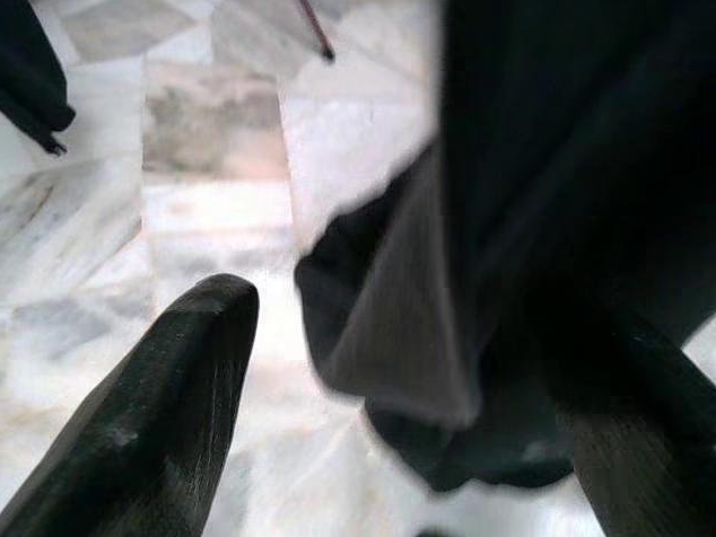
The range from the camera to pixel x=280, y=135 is 96.6 cm.
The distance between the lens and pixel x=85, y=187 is 93.8 cm.
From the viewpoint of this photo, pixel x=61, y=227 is 90.3 cm away.
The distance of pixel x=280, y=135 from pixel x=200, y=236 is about 27.5 cm.
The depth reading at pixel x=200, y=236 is 87.6 cm.
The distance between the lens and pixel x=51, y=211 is 92.0 cm.
